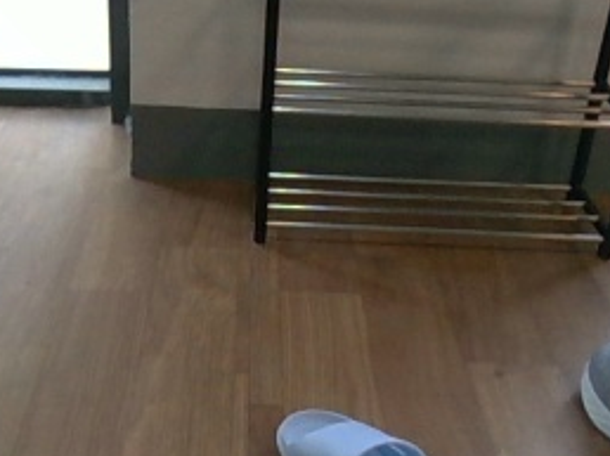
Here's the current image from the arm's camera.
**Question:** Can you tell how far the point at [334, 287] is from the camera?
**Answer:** 121.1 centimeters.

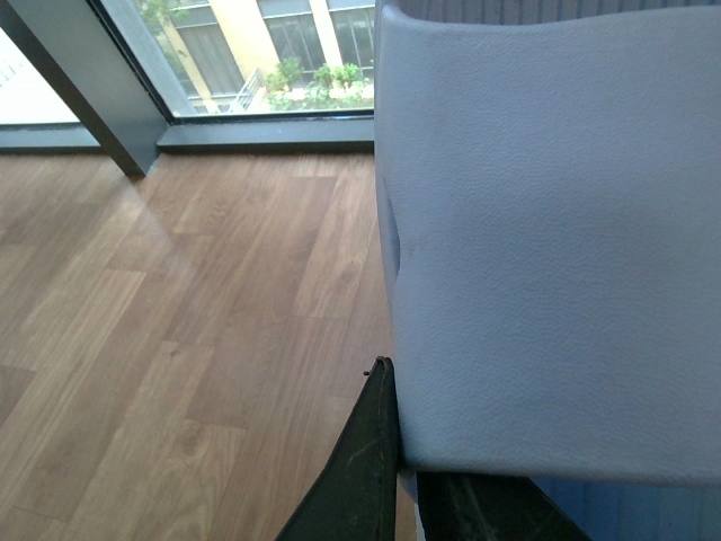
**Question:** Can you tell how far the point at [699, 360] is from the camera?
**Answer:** 6.2 centimeters.

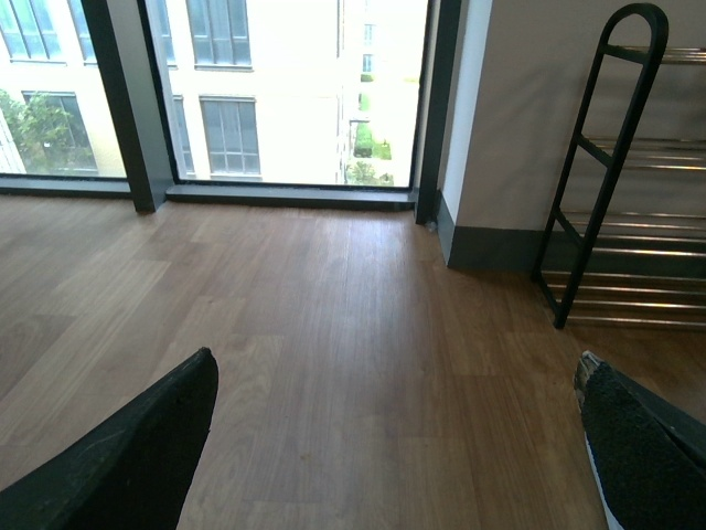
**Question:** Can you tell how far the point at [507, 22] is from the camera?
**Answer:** 77.4 centimeters.

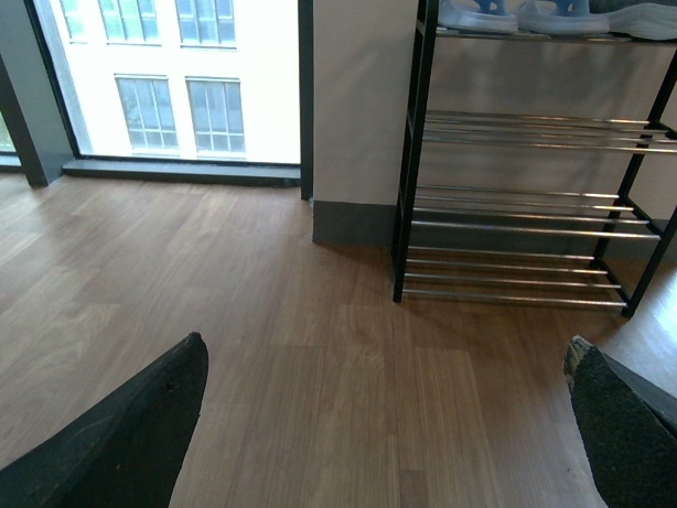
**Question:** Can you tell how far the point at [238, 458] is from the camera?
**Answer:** 61.2 centimeters.

